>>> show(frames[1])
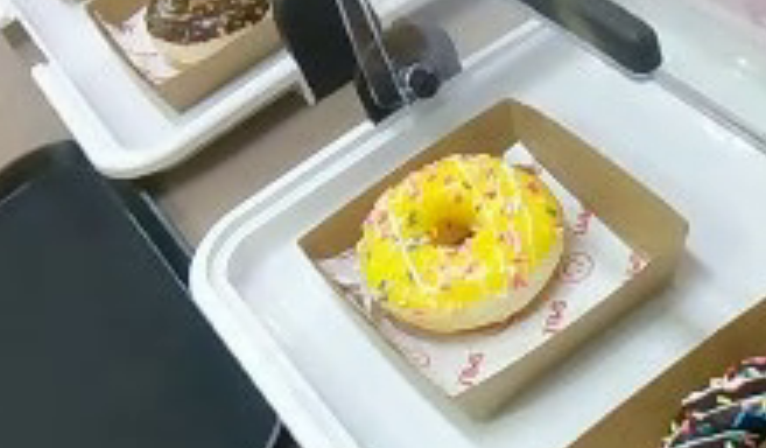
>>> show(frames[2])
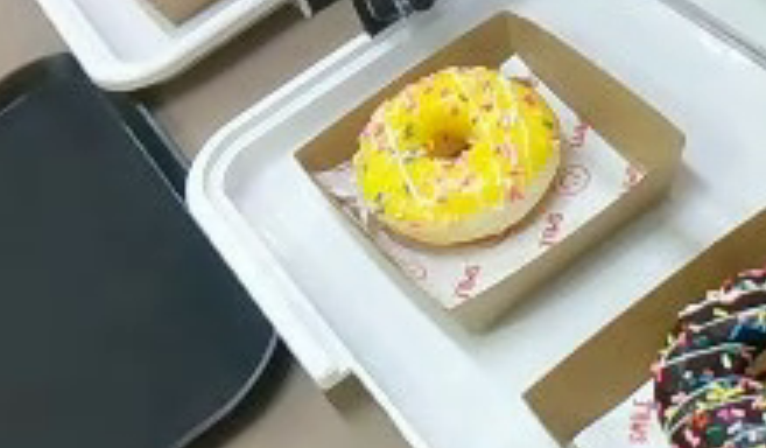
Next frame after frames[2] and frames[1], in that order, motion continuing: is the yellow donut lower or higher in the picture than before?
lower

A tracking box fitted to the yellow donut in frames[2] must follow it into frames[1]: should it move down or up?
down

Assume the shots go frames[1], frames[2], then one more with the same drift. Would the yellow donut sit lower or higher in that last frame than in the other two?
higher

